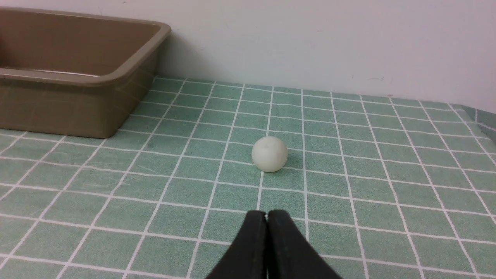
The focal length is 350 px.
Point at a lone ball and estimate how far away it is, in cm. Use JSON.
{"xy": [270, 154], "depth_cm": 38.0}
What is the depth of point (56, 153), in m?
0.400
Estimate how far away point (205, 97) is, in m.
0.547
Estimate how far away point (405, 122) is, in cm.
52.7
